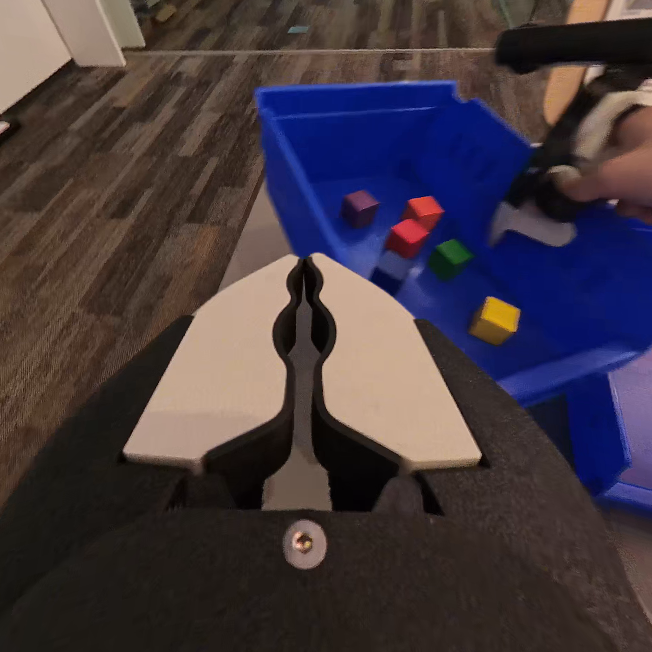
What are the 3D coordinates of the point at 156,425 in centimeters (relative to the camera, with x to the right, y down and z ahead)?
(-3.1, 1.7, 7.0)

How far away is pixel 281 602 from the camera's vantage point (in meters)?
0.048

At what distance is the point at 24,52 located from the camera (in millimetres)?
2169

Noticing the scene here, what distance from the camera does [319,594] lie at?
4.9cm

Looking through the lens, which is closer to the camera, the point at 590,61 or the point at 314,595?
the point at 314,595

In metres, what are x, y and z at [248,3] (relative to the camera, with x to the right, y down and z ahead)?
(-0.716, -2.980, 3.077)

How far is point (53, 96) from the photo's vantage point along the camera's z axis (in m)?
2.311

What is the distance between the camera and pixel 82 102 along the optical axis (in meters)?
2.242

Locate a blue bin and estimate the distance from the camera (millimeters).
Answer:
[345, 134], 356 millimeters

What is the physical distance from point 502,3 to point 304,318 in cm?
367.8

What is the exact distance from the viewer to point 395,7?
2.826 metres

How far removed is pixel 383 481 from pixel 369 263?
0.952ft

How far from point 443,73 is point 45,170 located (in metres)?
2.379

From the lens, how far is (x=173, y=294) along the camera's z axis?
1396mm

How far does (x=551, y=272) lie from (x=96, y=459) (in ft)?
1.147

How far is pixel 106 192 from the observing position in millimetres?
1737

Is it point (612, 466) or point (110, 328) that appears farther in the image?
point (110, 328)

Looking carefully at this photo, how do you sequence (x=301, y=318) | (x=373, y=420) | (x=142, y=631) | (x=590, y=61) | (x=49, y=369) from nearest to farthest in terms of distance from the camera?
(x=142, y=631), (x=373, y=420), (x=590, y=61), (x=301, y=318), (x=49, y=369)
